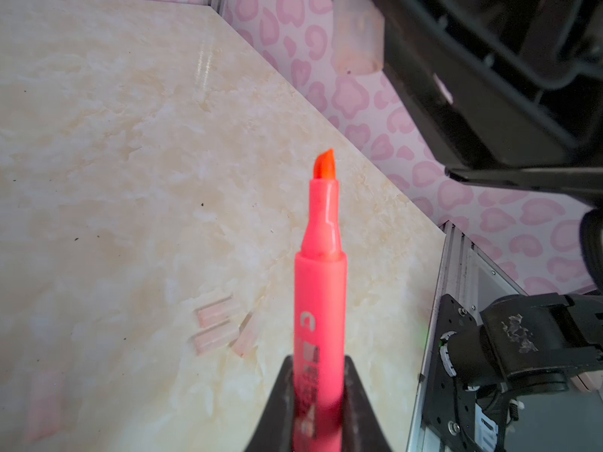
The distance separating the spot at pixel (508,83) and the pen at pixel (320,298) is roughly 7 cm.
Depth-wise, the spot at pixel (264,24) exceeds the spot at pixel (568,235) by 11 cm.
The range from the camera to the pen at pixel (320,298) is 7 cm.
